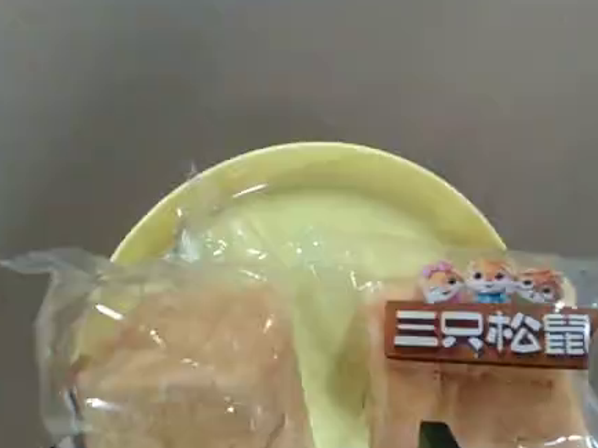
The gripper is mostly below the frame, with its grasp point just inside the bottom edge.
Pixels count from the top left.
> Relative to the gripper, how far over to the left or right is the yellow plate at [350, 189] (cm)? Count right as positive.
+3.0
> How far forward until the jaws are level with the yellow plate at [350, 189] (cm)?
6.9
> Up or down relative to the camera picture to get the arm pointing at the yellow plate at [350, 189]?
up
